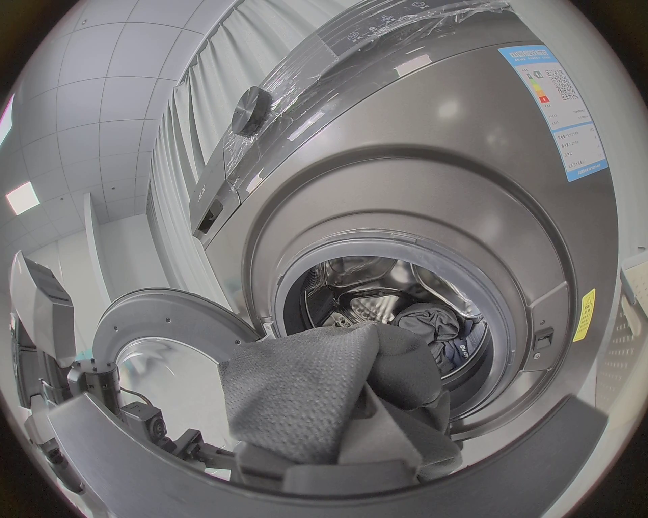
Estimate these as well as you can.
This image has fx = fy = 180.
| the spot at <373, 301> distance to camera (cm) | 52 |
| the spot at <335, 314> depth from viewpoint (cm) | 59 |
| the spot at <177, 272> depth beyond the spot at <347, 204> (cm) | 155 |
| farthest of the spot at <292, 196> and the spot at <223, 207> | spot at <223, 207> |
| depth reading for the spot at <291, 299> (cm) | 26 |
